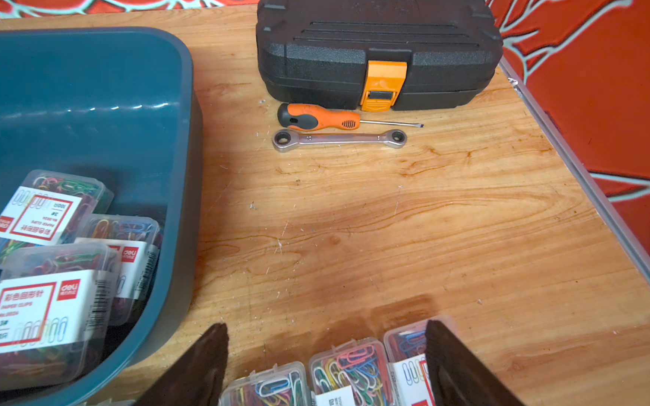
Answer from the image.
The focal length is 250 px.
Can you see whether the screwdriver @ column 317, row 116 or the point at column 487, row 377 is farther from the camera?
the screwdriver @ column 317, row 116
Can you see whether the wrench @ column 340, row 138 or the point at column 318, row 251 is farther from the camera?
the wrench @ column 340, row 138
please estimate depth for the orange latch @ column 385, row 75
23.0 cm
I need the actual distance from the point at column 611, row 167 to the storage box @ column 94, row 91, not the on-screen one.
57.3 cm
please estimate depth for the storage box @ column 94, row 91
23.5 cm
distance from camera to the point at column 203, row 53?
30.4 cm
